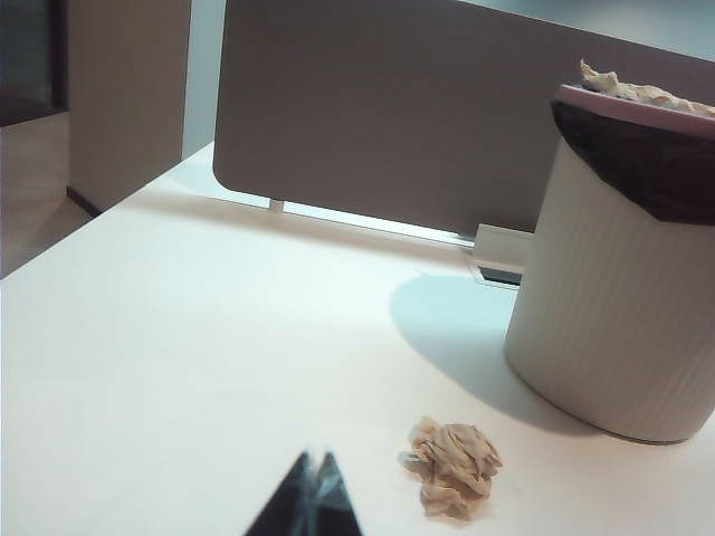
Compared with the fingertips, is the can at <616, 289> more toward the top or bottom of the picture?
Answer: The can at <616, 289> is closer to the top edge than the fingertips.
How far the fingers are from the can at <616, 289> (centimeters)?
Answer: Measured from the fingertips, the can at <616, 289> is 36.4 centimeters away.
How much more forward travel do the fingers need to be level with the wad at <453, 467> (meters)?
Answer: Along the tool axis, the wad at <453, 467> sits beyond the tool tip by 0.162 meters.
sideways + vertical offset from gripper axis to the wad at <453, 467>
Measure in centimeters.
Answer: The in-plane displacement from the gripper axis to the wad at <453, 467> amounts to 6.3 centimeters to the right and 19.3 centimeters down.
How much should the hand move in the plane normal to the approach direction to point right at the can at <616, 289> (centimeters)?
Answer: The sideways and vertical offset from the gripper's axis to the can at <616, 289> is 20.0 centimeters to the right and 12.6 centimeters down.
